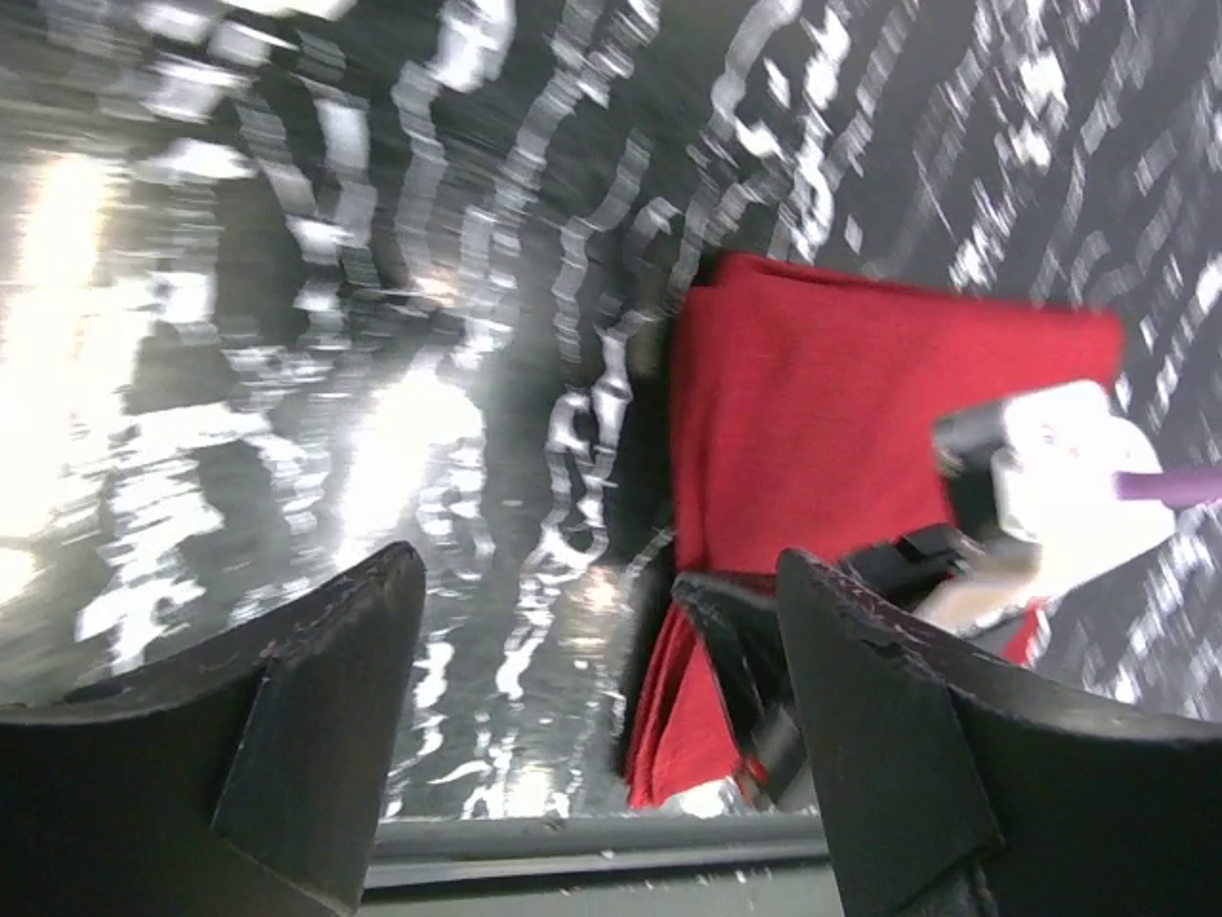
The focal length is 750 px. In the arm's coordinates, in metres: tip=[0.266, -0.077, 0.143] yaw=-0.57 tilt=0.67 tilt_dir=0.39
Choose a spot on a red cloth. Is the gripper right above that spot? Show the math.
Red cloth: pixel (816, 377)
Going straight down, the gripper lands at: (454, 406)
Error right in the image ≈ 0.151 m
Error up in the image ≈ 0.001 m
Image right, in the arm's axes = (cos(yaw), sin(yaw)) = (cos(-0.57), sin(-0.57)) = (0.842, -0.540)
Image up, in the arm's axes = (-sin(yaw), cos(yaw)) = (0.540, 0.842)
Move = error right × image right + error up × image up = 0.151 × (0.842, -0.540) + 0.001 × (0.540, 0.842) = (0.128, -0.081) m
Target = tip + move = (0.266, -0.077) + (0.128, -0.081) = (0.394, -0.158) m
Distance to move = √(0.128² + (-0.081)²) = 0.151 m
Lined up (within 0.02 m)? 0.151 ≥ 0.02, so no
